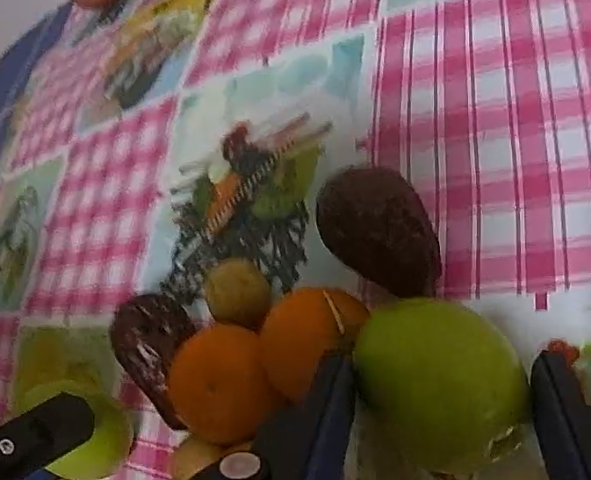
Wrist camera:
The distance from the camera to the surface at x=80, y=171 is 34.0 centimeters.
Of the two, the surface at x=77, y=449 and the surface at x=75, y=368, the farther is the surface at x=75, y=368.
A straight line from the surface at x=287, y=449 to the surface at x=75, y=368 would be 21.4 centimeters long.
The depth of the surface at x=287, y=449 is 8.9 centimeters.
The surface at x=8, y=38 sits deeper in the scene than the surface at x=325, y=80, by 44.9 centimeters.
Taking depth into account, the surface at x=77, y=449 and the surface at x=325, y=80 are 18.1 centimeters apart.
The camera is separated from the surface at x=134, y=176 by 29.4 centimeters.
